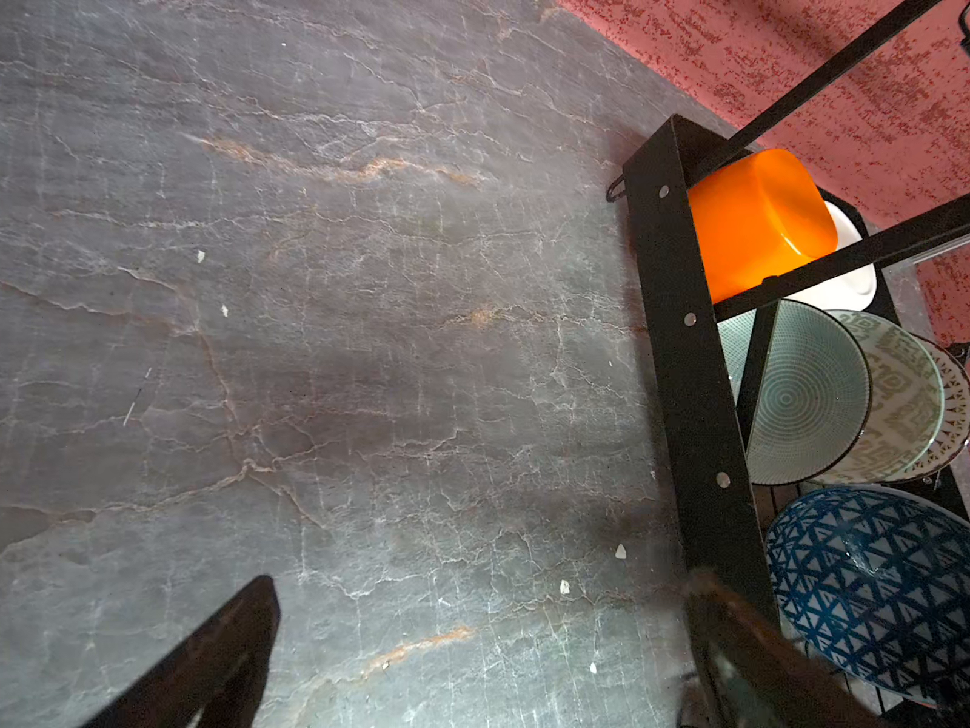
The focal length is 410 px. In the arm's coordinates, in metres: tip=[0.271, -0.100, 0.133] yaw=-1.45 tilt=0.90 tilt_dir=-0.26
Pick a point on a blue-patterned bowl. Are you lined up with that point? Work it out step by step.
Blue-patterned bowl: at (883, 569)
Where the gripper would land if lowered straight down: (368, 559)
Error right in the picture ≈ 0.292 m
Error up in the picture ≈ -0.012 m
Picture right, in the arm's axes = (cos(yaw), sin(yaw)) = (cos(-1.45), sin(-1.45)) = (0.121, -0.993)
Picture up, in the arm's axes = (-sin(yaw), cos(yaw)) = (0.993, 0.121)
Move = error right · picture right + error up · picture up = 0.292 · (0.121, -0.993) + (-0.012) · (0.993, 0.121) = (0.023, -0.291) m
Target = tip + move = (0.271, -0.100) + (0.023, -0.291) = (0.294, -0.391) m
Distance to move = √(0.023² + (-0.291)²) = 0.292 m
Lined up (within 0.02 m)? 0.292 ≥ 0.02, so no
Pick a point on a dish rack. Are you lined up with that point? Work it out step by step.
Dish rack: at (713, 478)
Where the gripper would land if lowered straight down: (368, 559)
Error right in the picture ≈ 0.187 m
Error up in the picture ≈ 0.037 m
Picture right, in the arm's axes = (cos(yaw), sin(yaw)) = (cos(-1.45), sin(-1.45)) = (0.121, -0.993)
Picture up, in the arm's axes = (-sin(yaw), cos(yaw)) = (0.993, 0.121)
Move = error right · picture right + error up · picture up = 0.187 · (0.121, -0.993) + 0.037 · (0.993, 0.121) = (0.059, -0.181) m
Target = tip + move = (0.271, -0.100) + (0.059, -0.181) = (0.330, -0.281) m
Distance to move = √(0.059² + (-0.181)²) = 0.190 m
Lined up (within 0.02 m)? 0.190 ≥ 0.02, so no
